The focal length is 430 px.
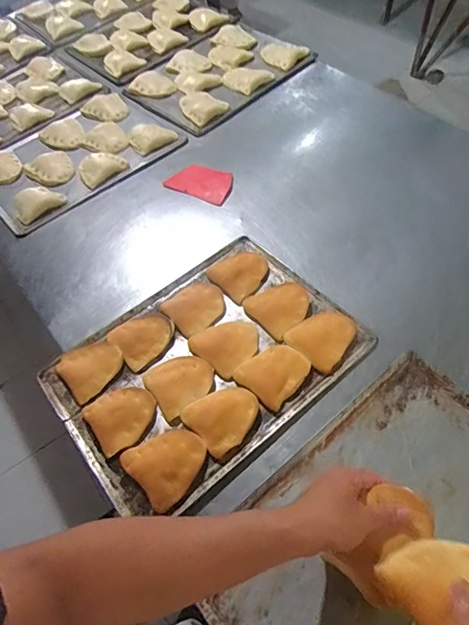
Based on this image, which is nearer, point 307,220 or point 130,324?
point 130,324

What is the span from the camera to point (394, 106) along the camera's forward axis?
102.5 centimetres

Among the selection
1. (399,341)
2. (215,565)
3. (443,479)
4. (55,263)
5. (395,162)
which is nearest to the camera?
(215,565)

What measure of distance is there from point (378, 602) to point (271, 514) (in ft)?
0.660

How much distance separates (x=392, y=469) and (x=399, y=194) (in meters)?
0.567

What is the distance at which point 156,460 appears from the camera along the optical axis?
22.70 inches

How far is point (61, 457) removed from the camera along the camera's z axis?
4.809 feet

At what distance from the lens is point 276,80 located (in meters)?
1.152

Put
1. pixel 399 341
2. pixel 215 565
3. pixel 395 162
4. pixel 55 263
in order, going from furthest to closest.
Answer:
pixel 395 162 > pixel 55 263 > pixel 399 341 > pixel 215 565

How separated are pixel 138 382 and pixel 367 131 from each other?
0.759 metres

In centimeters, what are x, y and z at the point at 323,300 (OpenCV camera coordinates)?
(15.0, -2.0, 73.2)

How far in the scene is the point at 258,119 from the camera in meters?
1.080

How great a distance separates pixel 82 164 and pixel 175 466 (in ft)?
2.481

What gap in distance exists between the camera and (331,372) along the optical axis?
658 mm

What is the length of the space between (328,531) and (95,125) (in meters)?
1.076

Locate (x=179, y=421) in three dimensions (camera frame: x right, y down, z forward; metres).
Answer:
(-0.080, 0.159, 0.632)

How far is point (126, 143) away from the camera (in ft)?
3.434

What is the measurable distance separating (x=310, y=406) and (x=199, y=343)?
198mm

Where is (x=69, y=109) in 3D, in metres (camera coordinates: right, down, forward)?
(-0.447, -0.551, 1.171)

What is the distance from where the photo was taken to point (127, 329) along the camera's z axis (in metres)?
0.731

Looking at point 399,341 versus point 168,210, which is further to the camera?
point 168,210

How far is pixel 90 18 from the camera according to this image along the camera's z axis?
4.779 ft

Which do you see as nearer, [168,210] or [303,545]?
[303,545]
